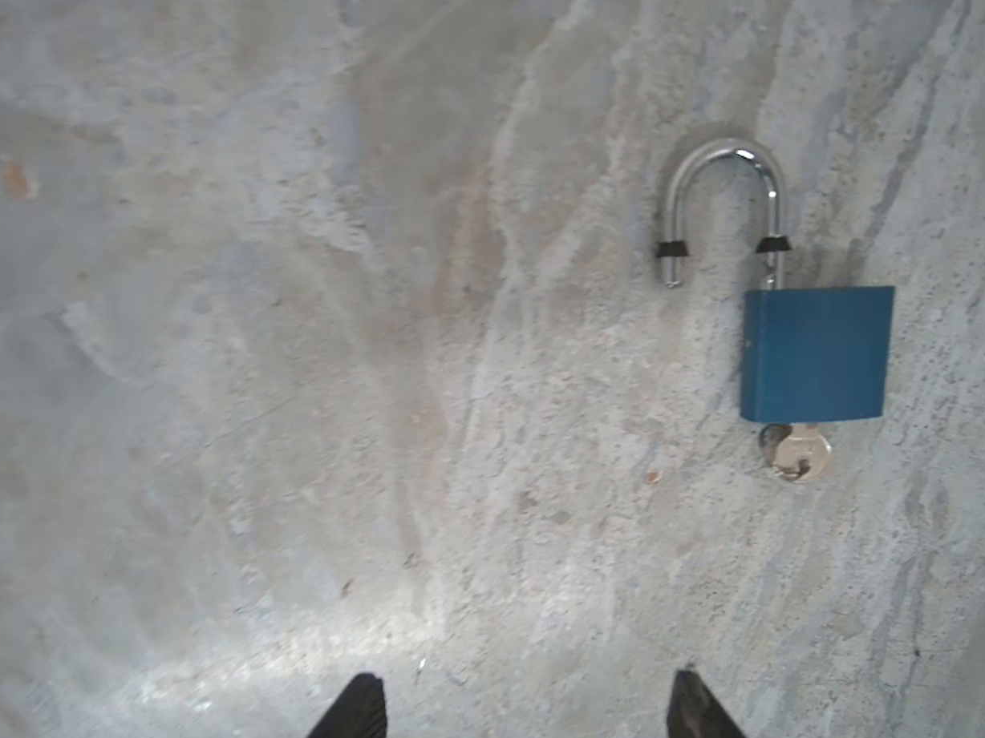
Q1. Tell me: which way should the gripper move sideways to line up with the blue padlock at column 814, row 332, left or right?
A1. right

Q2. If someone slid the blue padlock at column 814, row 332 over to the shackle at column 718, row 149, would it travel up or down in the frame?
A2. up

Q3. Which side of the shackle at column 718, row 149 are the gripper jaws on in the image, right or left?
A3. left

